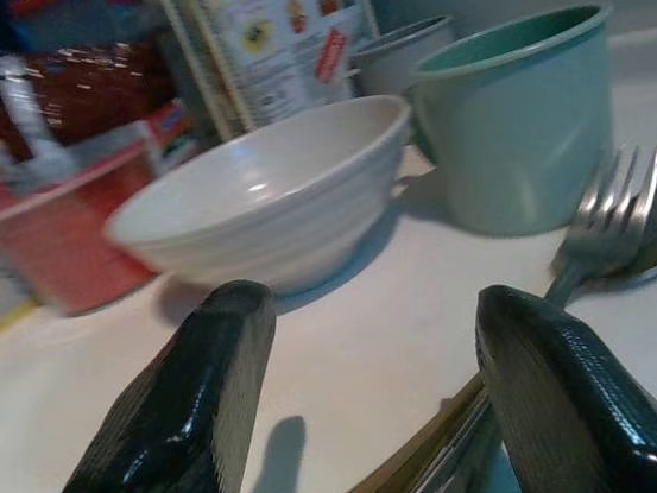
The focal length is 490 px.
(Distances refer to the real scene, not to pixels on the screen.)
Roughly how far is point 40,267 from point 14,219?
0.121ft

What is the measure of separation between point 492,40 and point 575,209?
10.5cm

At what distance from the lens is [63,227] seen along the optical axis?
30.8 centimetres

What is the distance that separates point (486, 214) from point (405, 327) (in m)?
0.07

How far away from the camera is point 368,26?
0.43 metres

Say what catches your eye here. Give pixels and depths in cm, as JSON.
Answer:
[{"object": "fork", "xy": [612, 216], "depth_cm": 19.4}]

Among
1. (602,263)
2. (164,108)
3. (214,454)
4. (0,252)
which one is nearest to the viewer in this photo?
(214,454)

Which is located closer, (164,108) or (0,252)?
(0,252)

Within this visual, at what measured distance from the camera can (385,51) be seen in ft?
1.23

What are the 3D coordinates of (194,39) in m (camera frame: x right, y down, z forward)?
(-0.108, -0.167, 0.398)

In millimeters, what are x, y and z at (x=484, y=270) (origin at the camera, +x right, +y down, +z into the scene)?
(68, 11, 210)

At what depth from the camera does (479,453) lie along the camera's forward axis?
0.422ft

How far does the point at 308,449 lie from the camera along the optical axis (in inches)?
6.13

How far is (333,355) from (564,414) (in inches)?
5.31

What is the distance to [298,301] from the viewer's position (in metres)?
0.25

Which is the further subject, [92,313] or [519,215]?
[92,313]

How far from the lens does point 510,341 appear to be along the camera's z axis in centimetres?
8.6

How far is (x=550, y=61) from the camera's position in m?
0.19
